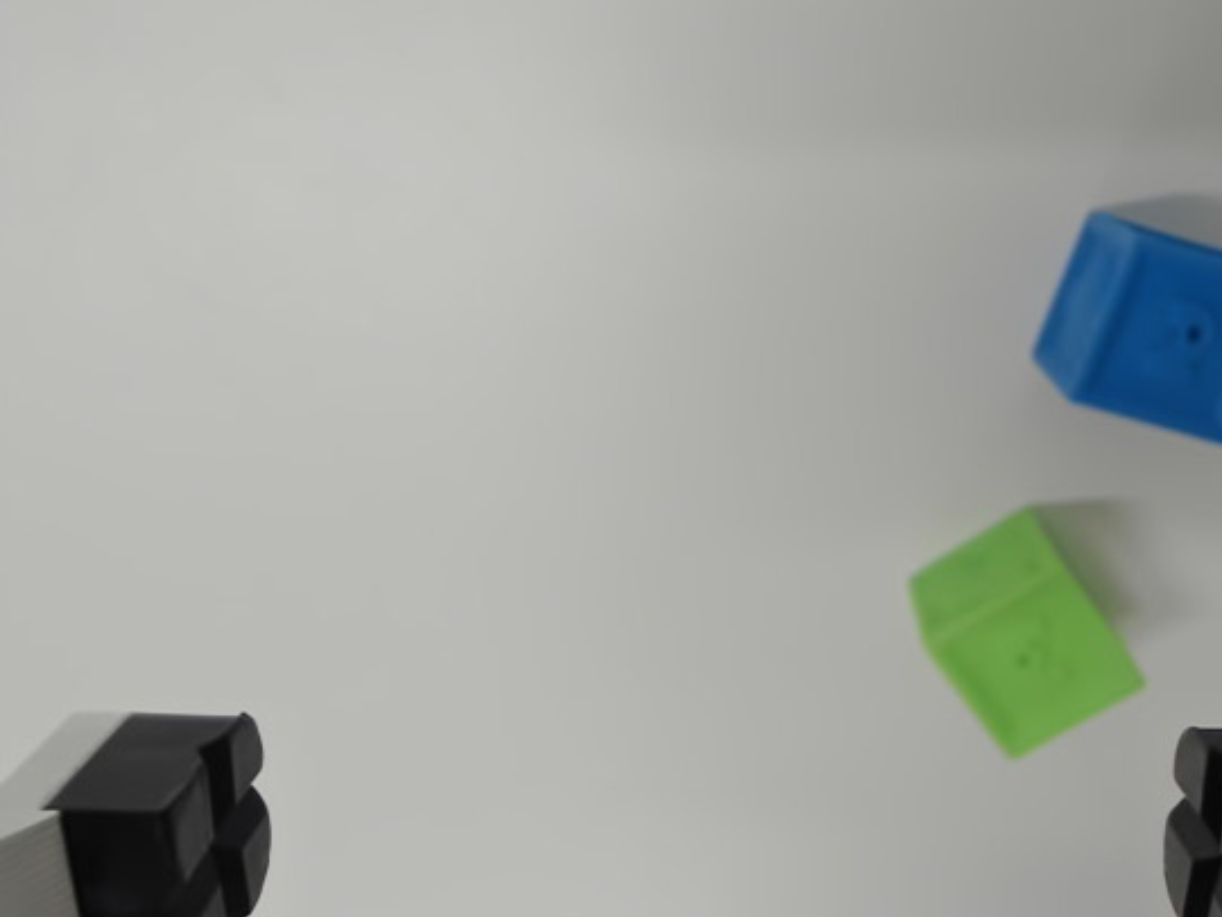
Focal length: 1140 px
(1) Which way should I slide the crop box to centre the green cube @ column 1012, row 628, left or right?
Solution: Right.
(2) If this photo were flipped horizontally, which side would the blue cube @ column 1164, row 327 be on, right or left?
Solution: Left.
